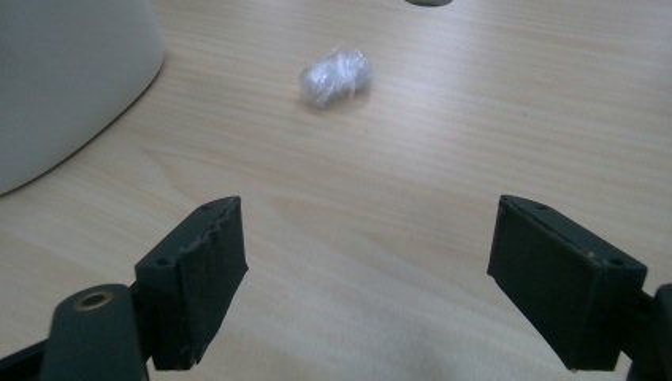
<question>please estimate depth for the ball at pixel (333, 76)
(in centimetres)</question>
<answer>22.1 centimetres.</answer>
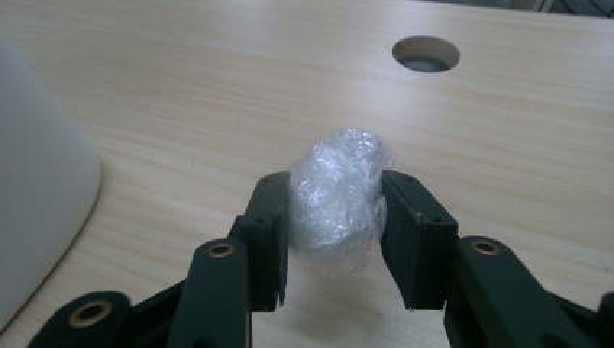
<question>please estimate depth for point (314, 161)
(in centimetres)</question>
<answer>11.5 centimetres.</answer>
